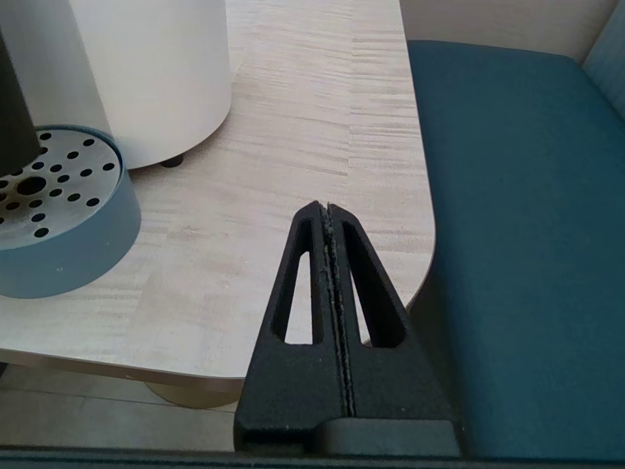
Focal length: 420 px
Between the blue seat at <549, 227> and the tray at <36, 221>, which is at greater depth?
The blue seat
Work out which of point <501, 130> and point <310, 92> is closer to the camera.
Point <310, 92>
Need depth of point <401, 225> from the camera. No need to be exact.
Around 0.32 m
